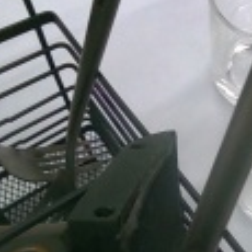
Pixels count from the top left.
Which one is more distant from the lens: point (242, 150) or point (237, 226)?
Point (237, 226).
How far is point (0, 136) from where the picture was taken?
0.330 m.
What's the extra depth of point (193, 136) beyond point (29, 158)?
0.047 m.
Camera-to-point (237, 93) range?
0.308 m.
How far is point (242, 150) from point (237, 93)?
0.180 m.
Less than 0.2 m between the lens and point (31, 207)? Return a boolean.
False
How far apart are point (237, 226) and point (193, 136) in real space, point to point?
0.067 m.
